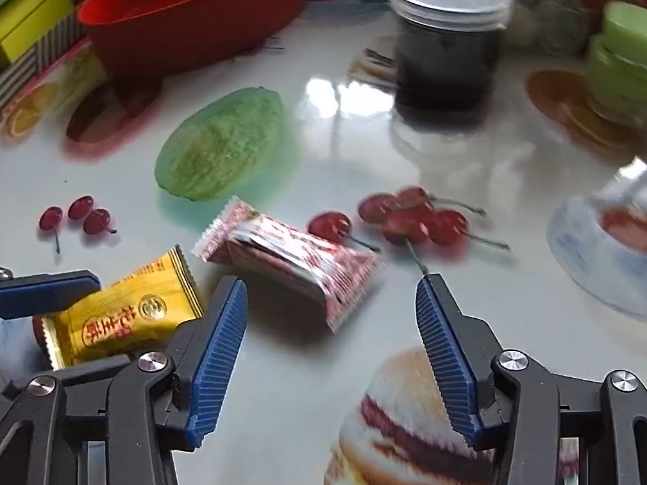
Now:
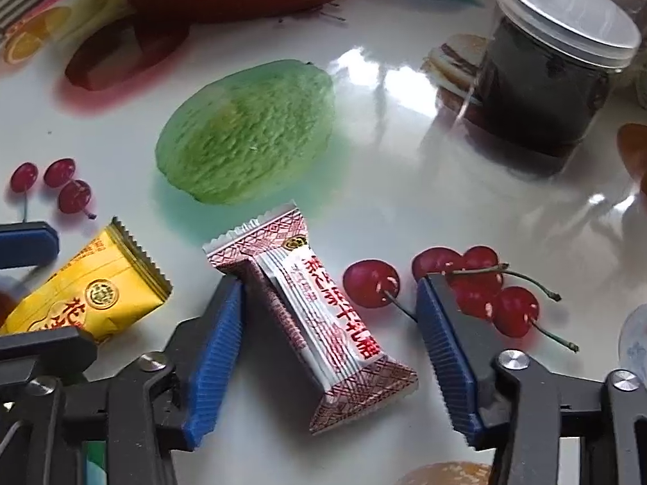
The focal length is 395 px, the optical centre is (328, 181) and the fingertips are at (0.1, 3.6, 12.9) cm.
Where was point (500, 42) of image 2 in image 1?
[402, 35]
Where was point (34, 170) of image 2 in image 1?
[59, 211]
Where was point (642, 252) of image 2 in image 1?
[564, 168]
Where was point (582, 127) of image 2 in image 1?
[485, 82]
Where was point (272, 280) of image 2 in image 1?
[251, 241]
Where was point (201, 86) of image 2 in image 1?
[181, 121]
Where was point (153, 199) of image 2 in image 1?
[160, 208]
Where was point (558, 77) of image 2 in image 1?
[452, 49]
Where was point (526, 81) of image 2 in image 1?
[429, 59]
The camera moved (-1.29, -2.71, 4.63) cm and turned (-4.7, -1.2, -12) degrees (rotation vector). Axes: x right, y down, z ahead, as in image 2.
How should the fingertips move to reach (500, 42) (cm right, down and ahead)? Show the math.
Match in image 1: (402, 35)
Lens distortion: too large to triangulate
Estimated depth: about 15.8 cm
Right of the camera: about 7.8 cm
Down from the camera: about -6.3 cm
From the fingertips = (right, down, depth) - fingertips = (7.8, -6.3, 15.8) - (0.1, 3.6, 12.9) = (7.7, -9.9, 2.9) cm
Is that point where the fingertips would close? no
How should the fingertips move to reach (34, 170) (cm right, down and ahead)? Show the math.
Match in image 1: (59, 211)
Lens distortion: too large to triangulate
Estimated depth: about 15.7 cm
Right of the camera: about -14.6 cm
Down from the camera: about -0.5 cm
From the fingertips = (right, down, depth) - fingertips = (-14.6, -0.5, 15.7) - (0.1, 3.6, 12.9) = (-14.7, -4.1, 2.8) cm
Is that point where the fingertips would close? no
